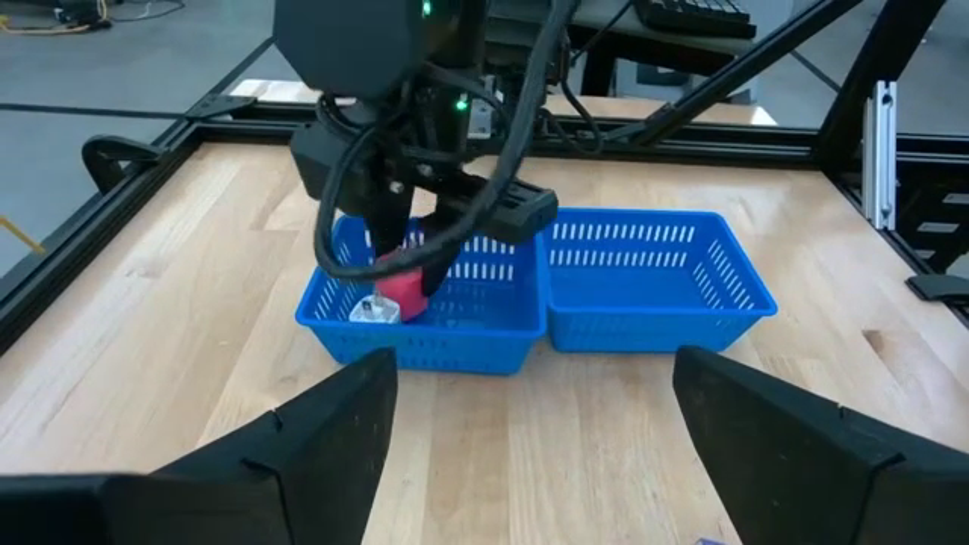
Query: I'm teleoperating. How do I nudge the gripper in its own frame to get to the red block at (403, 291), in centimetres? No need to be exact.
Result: left: 7 cm; down: 7 cm; forward: 21 cm
